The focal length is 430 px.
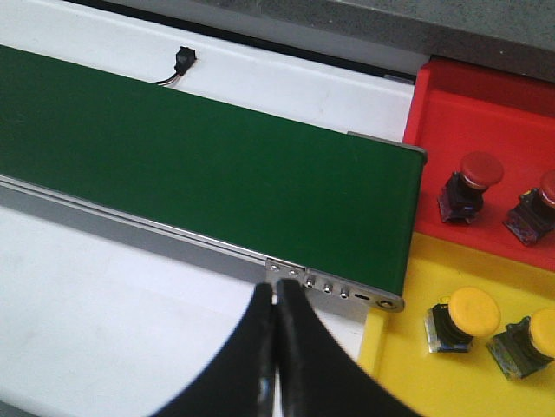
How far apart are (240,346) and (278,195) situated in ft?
0.975

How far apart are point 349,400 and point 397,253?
0.297 m

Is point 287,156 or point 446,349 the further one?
point 287,156

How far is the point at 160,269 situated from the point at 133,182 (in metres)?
0.089

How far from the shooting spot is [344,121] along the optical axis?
518 mm

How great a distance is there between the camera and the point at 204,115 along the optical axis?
1.398 ft

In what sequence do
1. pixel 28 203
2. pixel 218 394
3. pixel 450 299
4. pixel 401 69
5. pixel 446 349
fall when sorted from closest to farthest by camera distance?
pixel 218 394 → pixel 450 299 → pixel 446 349 → pixel 28 203 → pixel 401 69

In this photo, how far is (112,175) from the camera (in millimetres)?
385

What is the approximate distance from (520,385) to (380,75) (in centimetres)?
38.2

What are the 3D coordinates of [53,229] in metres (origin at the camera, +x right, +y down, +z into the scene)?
(-0.222, 0.031, 0.432)

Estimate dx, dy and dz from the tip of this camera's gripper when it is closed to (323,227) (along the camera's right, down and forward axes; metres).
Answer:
(0.038, -0.008, 0.244)

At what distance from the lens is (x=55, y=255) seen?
0.416 meters

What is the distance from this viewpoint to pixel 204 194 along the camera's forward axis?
37.6cm

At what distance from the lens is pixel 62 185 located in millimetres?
379

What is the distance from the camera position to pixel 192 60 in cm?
57.1

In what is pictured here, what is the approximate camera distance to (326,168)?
393mm

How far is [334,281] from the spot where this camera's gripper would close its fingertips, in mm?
225

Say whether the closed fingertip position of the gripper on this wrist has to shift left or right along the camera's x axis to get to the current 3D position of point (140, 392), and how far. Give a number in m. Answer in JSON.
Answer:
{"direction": "left", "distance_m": 0.112}

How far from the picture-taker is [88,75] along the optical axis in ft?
1.497

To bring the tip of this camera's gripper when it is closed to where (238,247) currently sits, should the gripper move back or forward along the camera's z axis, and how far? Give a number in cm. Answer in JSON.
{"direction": "forward", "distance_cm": 23.3}

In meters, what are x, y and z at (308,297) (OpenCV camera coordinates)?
(0.031, 0.092, 0.398)

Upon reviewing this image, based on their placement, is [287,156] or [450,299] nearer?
[450,299]

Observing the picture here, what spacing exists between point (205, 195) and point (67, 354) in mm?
177

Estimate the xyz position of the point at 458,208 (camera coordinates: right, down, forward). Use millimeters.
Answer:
(176, 9, 413)

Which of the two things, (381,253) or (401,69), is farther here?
(401,69)

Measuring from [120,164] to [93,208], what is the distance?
4.8 cm

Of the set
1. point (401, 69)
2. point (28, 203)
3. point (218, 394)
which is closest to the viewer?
point (218, 394)
